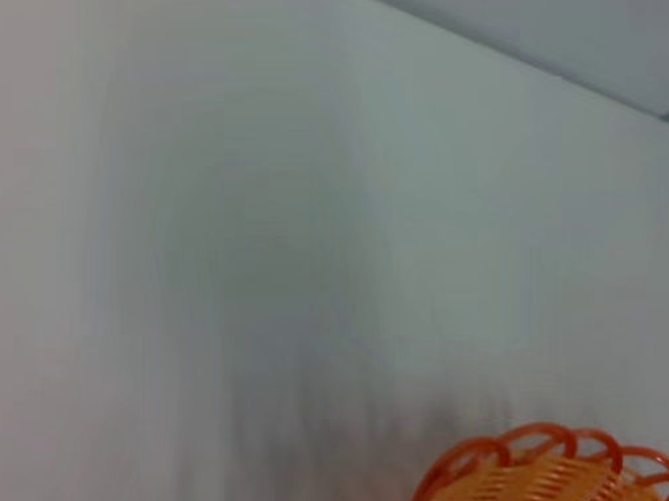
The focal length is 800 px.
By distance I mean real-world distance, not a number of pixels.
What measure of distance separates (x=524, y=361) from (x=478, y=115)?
0.127 m

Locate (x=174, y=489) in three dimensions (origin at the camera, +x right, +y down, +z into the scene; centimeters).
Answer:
(-4.5, 6.8, 22.8)

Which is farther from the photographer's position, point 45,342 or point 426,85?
point 426,85

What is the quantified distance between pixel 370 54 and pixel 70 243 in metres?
0.182

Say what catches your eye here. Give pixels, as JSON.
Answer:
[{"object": "basket", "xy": [560, 493]}]

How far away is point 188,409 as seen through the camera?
240mm

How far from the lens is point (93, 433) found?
0.219 meters

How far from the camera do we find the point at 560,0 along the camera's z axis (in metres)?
0.404

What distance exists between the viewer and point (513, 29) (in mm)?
421

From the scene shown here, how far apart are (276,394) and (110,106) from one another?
110mm

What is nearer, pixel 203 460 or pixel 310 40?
pixel 203 460

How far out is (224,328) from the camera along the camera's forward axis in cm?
25.8

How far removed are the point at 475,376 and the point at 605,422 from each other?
80mm

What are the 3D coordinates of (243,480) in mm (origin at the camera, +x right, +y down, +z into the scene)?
(-27, 69, 242)

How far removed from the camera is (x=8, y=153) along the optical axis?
0.234m

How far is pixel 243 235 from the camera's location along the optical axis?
278 mm

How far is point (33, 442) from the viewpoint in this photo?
20.8 cm
